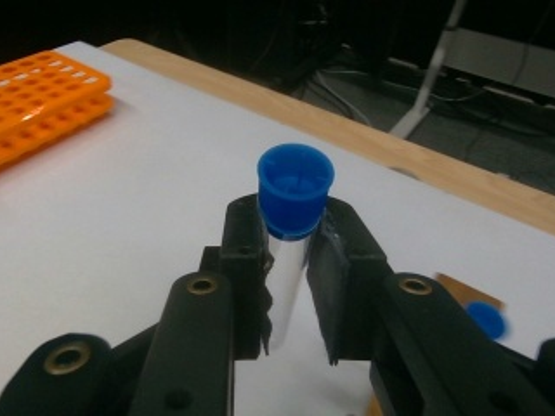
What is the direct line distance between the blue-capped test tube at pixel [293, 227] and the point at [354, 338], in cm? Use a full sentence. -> The segment joining the blue-capped test tube at pixel [293, 227] and the point at [354, 338] has a length of 3 centimetres.
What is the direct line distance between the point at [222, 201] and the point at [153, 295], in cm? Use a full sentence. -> The segment joining the point at [222, 201] and the point at [153, 295] has a length of 12 centimetres.
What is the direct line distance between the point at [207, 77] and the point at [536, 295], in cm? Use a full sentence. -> The segment joining the point at [207, 77] and the point at [536, 295] has a length of 49 centimetres.
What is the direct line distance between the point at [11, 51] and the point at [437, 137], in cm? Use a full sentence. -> The segment joining the point at [11, 51] and the point at [437, 137] has a length of 158 centimetres.
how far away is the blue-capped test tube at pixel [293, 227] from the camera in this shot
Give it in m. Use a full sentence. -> Seen from the camera, the blue-capped test tube at pixel [293, 227] lies at a depth of 0.08 metres.
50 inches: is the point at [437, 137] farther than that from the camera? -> yes
